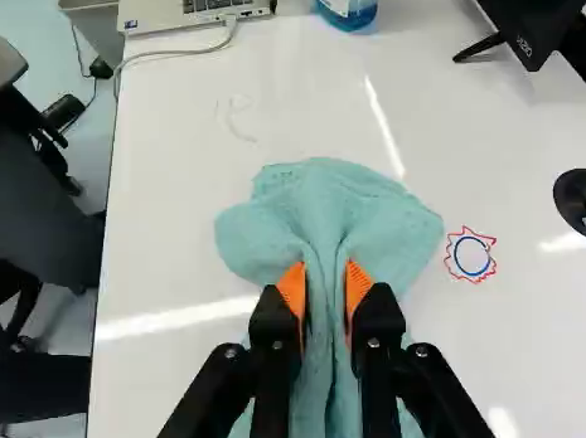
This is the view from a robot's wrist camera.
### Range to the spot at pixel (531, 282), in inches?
10.1 inches

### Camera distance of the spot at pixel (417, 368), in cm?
11.2 centimetres

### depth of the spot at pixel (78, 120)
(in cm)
149.3 centimetres

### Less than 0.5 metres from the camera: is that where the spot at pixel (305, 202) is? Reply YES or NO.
YES

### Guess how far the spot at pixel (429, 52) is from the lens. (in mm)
405 millimetres

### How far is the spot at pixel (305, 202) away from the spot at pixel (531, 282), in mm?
226 millimetres

